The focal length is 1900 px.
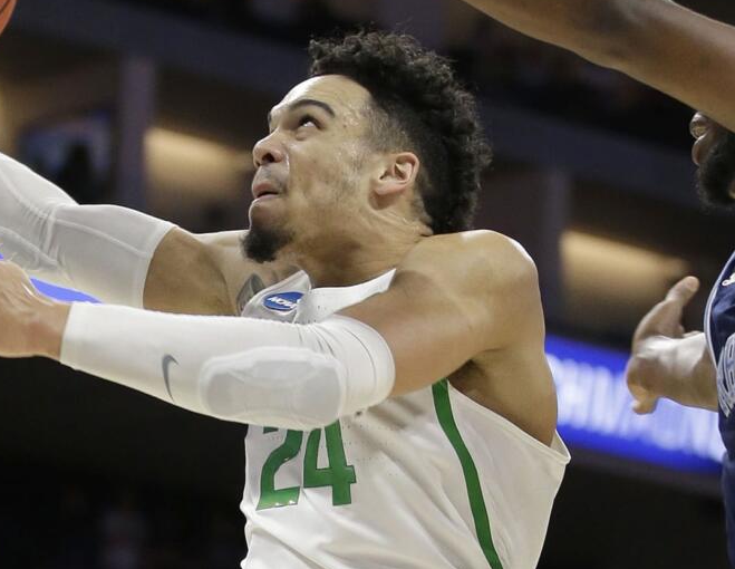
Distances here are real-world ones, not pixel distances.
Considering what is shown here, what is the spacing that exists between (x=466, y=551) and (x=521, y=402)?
0.31 metres

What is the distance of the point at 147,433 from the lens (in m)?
15.9

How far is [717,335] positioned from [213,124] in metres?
14.8

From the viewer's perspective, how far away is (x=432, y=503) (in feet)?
11.8

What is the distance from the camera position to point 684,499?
56.1 ft

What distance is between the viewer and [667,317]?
454cm

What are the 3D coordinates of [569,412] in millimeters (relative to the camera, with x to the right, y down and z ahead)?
(1586, 1002, 14998)

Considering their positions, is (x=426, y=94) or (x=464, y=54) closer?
(x=426, y=94)

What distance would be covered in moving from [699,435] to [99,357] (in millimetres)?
13312

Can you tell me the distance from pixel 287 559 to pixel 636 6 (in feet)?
4.03

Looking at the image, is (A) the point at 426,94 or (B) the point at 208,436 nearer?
(A) the point at 426,94

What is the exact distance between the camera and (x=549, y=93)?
1832cm

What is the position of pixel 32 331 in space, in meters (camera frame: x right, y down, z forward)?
(-0.53, 0.07, 3.01)

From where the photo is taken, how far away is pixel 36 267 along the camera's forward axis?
4.22 m

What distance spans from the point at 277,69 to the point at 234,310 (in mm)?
12714

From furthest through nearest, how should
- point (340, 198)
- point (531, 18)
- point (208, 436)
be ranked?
point (208, 436), point (340, 198), point (531, 18)

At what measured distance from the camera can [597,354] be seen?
15.3 meters

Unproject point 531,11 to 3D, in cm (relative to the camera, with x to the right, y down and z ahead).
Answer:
(28, -46, 320)

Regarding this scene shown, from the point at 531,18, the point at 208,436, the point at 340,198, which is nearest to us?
the point at 531,18

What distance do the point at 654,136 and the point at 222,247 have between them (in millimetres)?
15142

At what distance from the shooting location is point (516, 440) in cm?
368

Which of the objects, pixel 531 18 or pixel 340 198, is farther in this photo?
pixel 340 198

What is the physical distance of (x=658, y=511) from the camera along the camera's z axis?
1747 cm
